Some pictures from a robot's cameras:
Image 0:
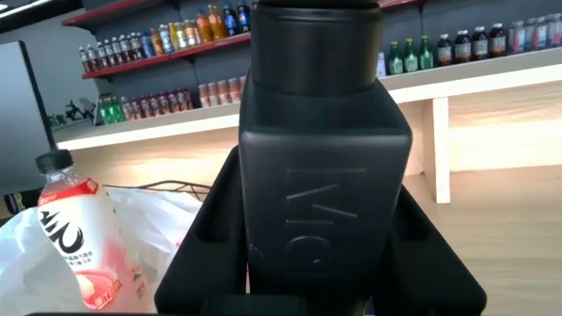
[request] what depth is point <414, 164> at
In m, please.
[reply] 0.546 meters
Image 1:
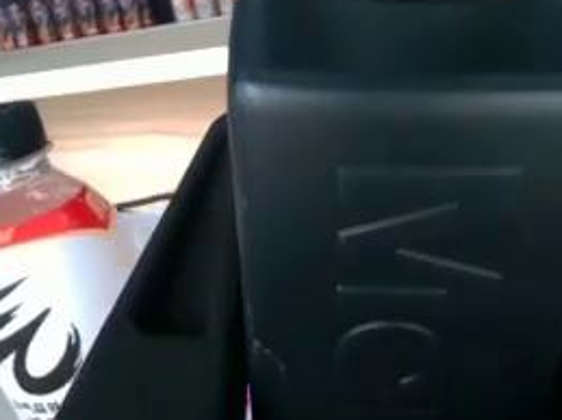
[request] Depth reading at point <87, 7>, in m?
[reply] 2.019 meters
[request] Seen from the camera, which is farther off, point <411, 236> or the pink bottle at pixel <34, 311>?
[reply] the pink bottle at pixel <34, 311>
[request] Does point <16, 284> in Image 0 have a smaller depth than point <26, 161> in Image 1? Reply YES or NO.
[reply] NO
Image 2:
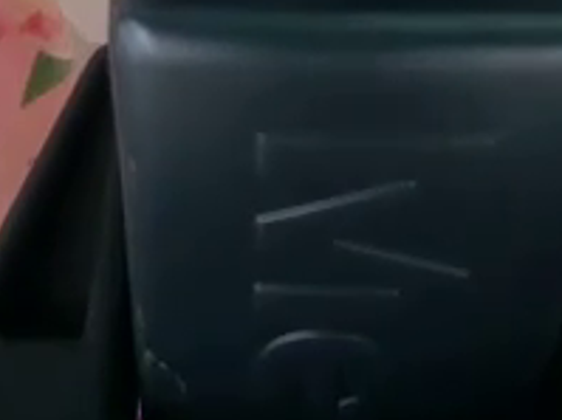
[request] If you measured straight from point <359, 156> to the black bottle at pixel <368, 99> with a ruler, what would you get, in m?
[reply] 0.005 meters
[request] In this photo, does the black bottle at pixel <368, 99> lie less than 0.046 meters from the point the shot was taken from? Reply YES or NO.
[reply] NO
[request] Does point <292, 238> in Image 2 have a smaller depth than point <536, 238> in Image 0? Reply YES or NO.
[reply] YES
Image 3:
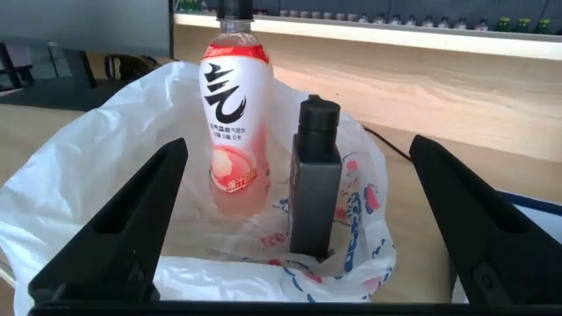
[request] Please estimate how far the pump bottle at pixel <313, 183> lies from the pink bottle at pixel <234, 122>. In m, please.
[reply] 0.091 meters
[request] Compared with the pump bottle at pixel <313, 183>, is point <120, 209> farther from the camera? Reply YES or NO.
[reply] NO
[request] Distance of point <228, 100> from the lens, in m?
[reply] 0.249 meters
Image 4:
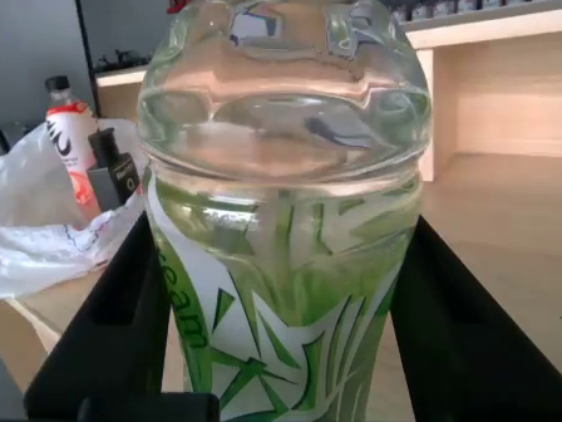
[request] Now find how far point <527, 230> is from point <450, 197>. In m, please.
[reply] 0.091 meters
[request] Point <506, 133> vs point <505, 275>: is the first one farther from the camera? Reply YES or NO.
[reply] YES
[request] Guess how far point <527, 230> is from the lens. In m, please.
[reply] 0.375 meters
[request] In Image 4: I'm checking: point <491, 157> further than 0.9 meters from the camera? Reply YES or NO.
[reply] NO
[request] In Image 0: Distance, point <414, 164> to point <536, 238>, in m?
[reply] 0.224 meters
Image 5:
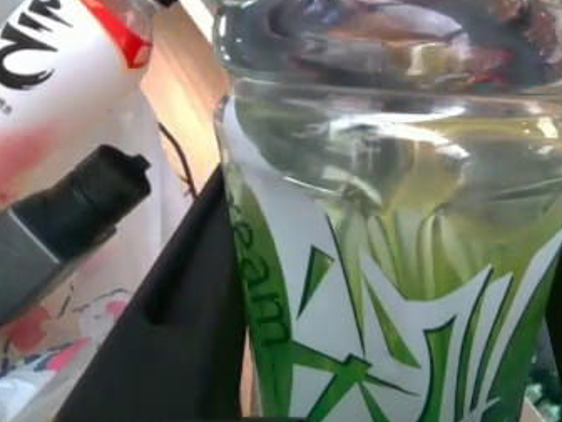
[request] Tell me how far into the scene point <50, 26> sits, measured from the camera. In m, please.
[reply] 0.235 meters
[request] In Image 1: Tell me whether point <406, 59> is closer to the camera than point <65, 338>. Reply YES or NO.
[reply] YES
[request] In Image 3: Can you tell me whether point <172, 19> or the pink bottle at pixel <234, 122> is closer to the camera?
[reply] the pink bottle at pixel <234, 122>
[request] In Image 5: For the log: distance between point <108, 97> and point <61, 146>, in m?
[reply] 0.041 meters
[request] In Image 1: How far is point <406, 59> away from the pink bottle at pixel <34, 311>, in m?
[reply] 0.169 meters
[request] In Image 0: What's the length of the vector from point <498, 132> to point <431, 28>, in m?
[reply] 1.603 meters
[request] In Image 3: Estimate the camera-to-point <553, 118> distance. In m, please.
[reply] 0.434 meters
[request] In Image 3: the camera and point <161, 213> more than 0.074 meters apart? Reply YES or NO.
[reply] YES
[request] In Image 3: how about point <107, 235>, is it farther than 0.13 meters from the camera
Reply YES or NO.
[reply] NO
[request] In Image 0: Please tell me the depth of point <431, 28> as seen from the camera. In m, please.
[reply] 1.798 meters
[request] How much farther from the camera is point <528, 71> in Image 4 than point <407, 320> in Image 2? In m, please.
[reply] 0.403 meters
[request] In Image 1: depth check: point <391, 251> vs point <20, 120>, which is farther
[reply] point <20, 120>
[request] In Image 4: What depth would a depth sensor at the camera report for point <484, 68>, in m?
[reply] 0.499 meters
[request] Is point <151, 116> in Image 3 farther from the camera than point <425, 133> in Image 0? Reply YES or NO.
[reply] NO
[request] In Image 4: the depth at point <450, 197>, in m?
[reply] 0.453 meters
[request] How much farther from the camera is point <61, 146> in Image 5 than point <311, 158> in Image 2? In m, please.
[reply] 0.227 meters
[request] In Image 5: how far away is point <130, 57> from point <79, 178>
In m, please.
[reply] 0.070 meters
